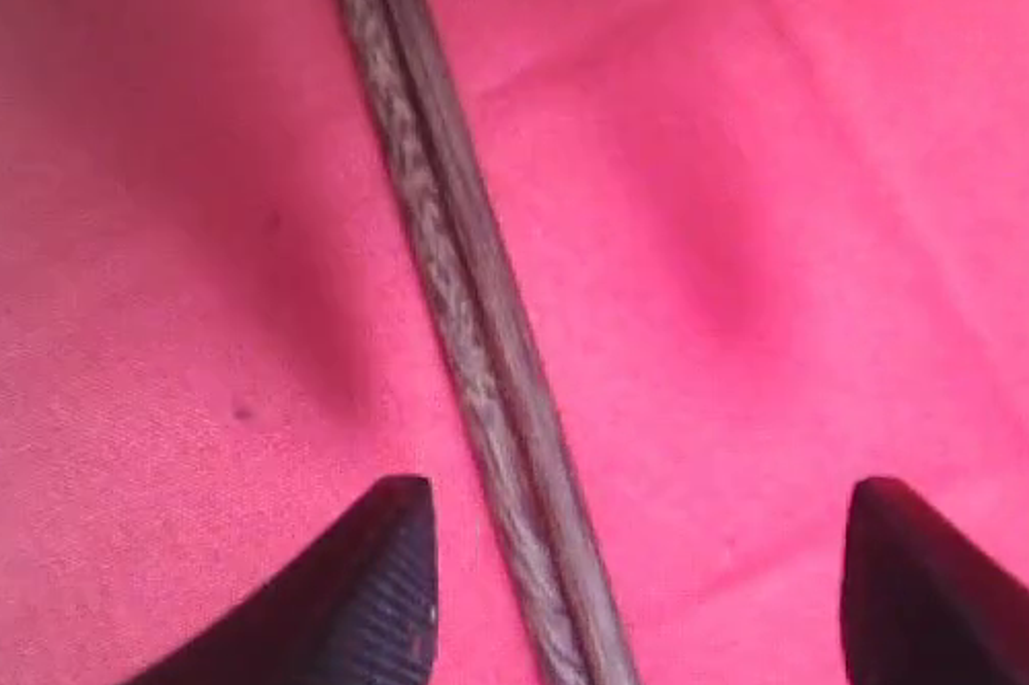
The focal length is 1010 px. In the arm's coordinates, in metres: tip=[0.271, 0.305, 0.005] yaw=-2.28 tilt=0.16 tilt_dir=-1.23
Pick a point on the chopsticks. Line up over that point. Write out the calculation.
Chopsticks: pixel (457, 289)
Going straight down, the gripper lands at: (636, 491)
Error right in the image ≈ -0.023 m
Error up in the image ≈ 0.027 m
Image right, in the arm's axes = (cos(yaw), sin(yaw)) = (cos(-2.28), sin(-2.28)) = (-0.651, -0.759)
Image up, in the arm's axes = (-sin(yaw), cos(yaw)) = (0.759, -0.651)
Move = error right * image right + error up * image up = -0.023 * (-0.651, -0.759) + 0.027 * (0.759, -0.651) = (0.035, 0.000) m
Goal = tip + move = (0.271, 0.305) + (0.035, 0.000) = (0.306, 0.305) m
Length of the move = sqrt(0.035^2 + 0.000^2) = 0.035 m
Already lined up (within 0.02 m)? 0.035 >= 0.02, so no
